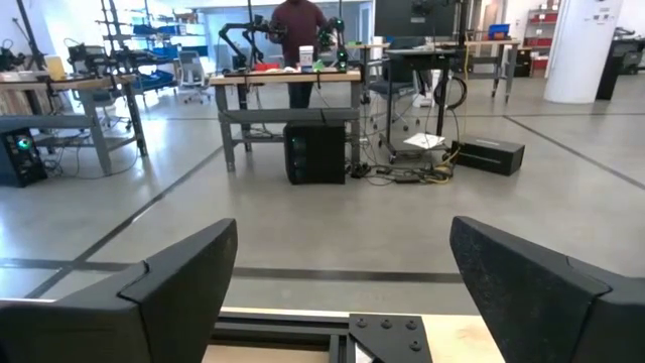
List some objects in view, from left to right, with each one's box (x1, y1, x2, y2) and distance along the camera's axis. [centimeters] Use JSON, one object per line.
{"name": "black computer tower", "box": [0, 128, 47, 188], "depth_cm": 226.1}
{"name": "office chair", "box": [179, 51, 211, 104], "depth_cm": 441.9}
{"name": "wooden workbench", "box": [210, 71, 361, 86], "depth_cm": 186.1}
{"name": "black aluminum frame", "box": [211, 312, 432, 363], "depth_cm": 24.9}
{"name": "black computer tower", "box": [283, 121, 346, 185], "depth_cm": 202.1}
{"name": "black monitor", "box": [375, 0, 458, 37], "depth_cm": 234.2}
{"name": "white paper sheet", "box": [404, 133, 445, 149], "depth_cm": 244.2}
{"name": "black box", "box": [452, 135, 525, 175], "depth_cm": 208.8}

